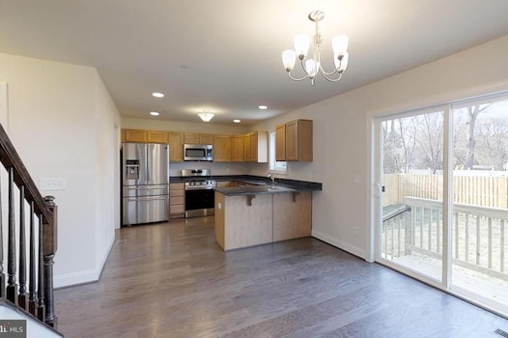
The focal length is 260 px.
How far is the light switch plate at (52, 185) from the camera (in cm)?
279.1
